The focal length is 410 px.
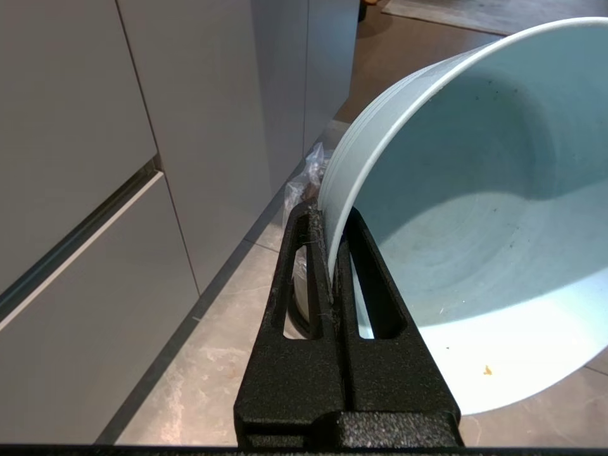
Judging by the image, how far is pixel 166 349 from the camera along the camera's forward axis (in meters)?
0.82

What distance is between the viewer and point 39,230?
0.40 metres

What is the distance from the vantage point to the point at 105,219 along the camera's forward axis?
0.49m

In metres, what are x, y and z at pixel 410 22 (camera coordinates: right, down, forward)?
(0.501, -0.976, 1.974)

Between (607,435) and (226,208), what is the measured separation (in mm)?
816

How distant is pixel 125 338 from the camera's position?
593 millimetres

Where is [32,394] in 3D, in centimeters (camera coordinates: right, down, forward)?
(-31.4, 19.2, 45.4)

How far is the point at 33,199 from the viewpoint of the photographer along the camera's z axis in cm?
38.7

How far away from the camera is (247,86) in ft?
2.30

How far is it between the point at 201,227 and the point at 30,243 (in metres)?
0.33

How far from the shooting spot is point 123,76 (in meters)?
0.44

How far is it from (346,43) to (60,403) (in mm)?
1024

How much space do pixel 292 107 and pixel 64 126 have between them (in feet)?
1.92

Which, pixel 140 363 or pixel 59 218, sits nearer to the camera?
pixel 59 218

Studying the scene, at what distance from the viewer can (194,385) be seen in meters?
0.78

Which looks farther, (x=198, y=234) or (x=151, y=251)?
(x=198, y=234)
